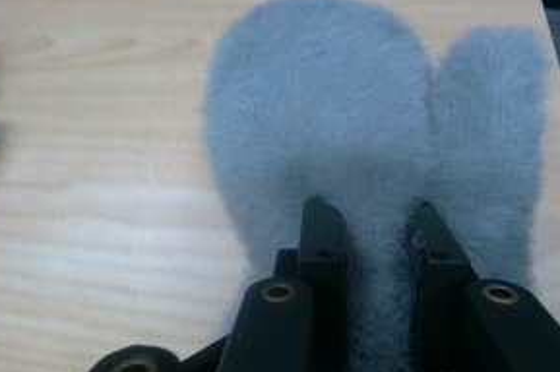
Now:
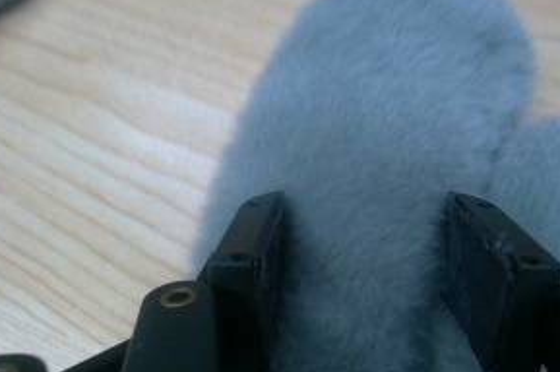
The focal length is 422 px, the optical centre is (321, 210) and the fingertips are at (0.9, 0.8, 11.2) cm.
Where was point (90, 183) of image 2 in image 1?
[114, 282]
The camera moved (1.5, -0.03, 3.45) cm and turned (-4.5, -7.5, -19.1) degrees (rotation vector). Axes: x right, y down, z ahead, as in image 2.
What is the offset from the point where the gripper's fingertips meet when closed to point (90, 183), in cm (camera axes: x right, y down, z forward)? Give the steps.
Match in image 1: (114, 282)
Lens distortion: small
Without the rotation = (114, 282) rotated by (4.5, 7.5, 19.1) degrees = (173, 187)
Disparity in x = 173 − 90 = 83 px
Pixels from centre = 173 − 321 = -148 px
Depth = (focal length × move right − pixels from centre × move ahead) ÷ disparity = (422 × 1.5 − (-148) × 3.45) ÷ 83 = (633 − (-510.6)) ÷ 83 = 1143.6 ÷ 83 = 13.8 cm
Right of the camera = (x − centre x) × depth ÷ focal length = (90 − 321) × 13.8 ÷ 422 = -7.6 cm
Down from the camera = (y − centre y) × depth ÷ focal length = (183 − 210) × 13.8 ÷ 422 = -0.9 cm
From the fingertips = (right, down, depth) − fingertips = (-7.6, -0.9, 13.8) − (0.9, 0.8, 11.2) = (-8.5, -1.7, 2.6) cm
Would closing now pinch that exact spot? no
